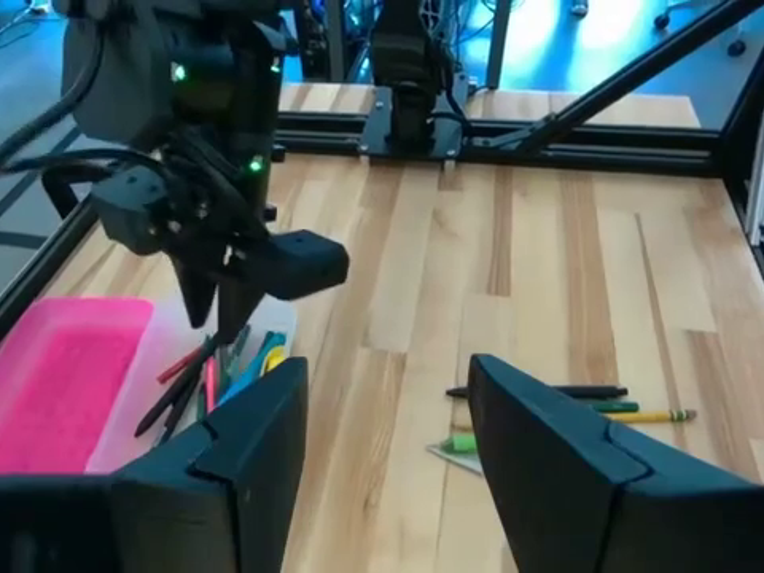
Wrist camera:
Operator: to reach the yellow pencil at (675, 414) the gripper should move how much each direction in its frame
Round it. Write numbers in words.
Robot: Twenty-five centimetres right, seventeen centimetres down, twenty-five centimetres forward.
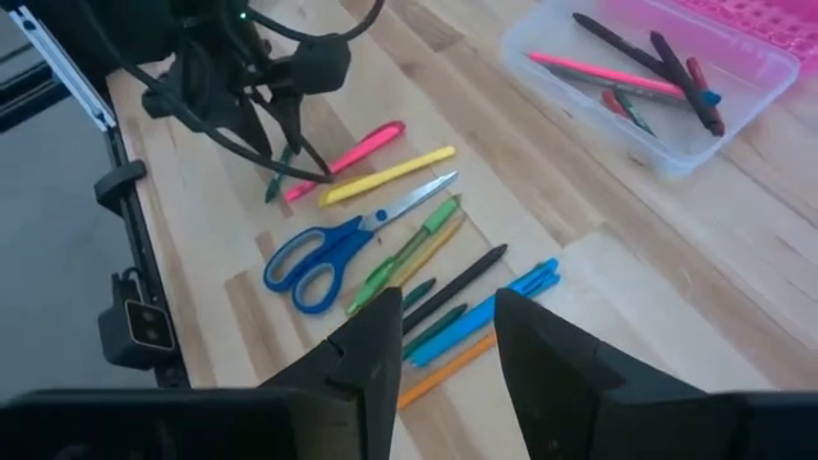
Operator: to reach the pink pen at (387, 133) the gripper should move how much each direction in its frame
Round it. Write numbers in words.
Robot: Three centimetres left, zero centimetres up, thirty-three centimetres forward.
